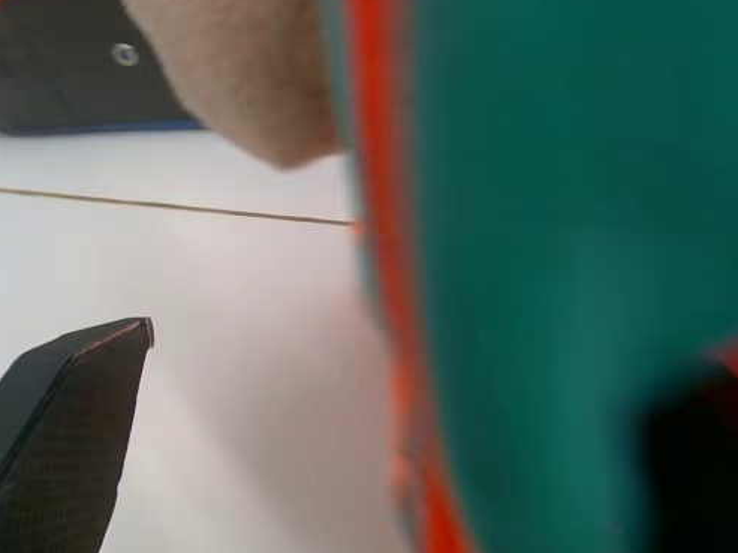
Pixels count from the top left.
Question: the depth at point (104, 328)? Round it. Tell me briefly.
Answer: Point (104, 328) has a depth from the camera of 0.08 meters.

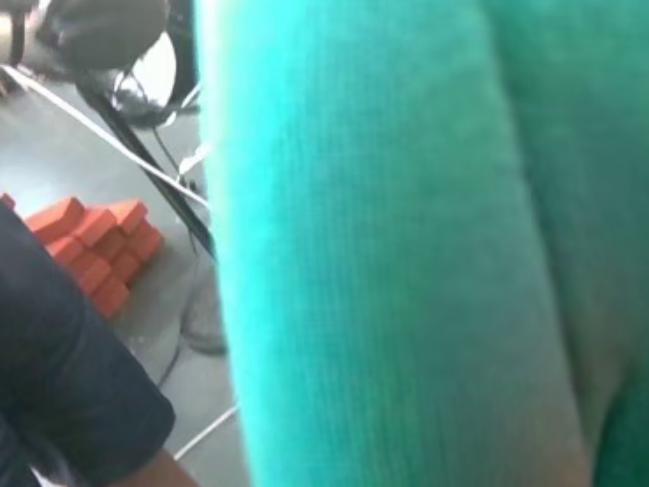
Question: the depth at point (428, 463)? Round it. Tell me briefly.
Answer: Point (428, 463) has a depth from the camera of 0.05 meters.

